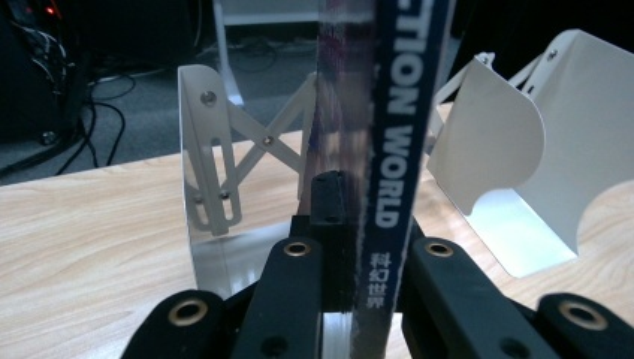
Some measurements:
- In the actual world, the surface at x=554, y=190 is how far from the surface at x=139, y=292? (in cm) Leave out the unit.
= 40.7
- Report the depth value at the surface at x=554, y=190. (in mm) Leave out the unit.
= 336
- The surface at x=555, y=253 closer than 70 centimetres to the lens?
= Yes.
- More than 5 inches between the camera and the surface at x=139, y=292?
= Yes.
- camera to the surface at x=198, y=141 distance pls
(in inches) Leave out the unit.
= 8.5
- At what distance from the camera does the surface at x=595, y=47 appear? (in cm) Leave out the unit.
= 27.9
